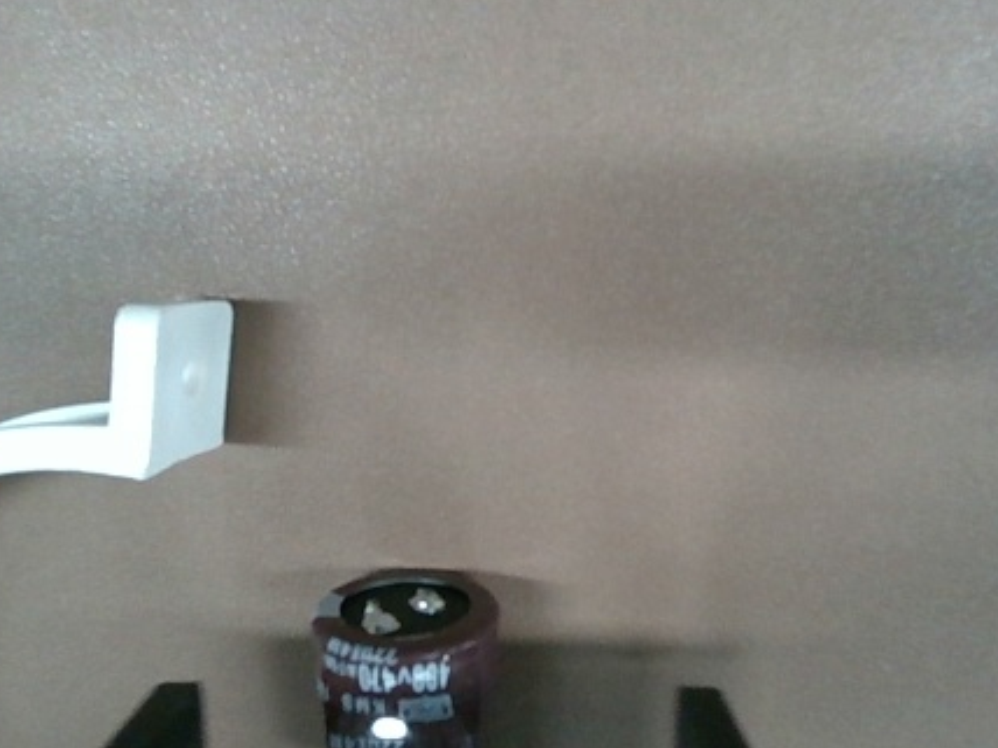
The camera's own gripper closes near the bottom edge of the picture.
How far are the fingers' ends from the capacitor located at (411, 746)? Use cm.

~3.2 cm.

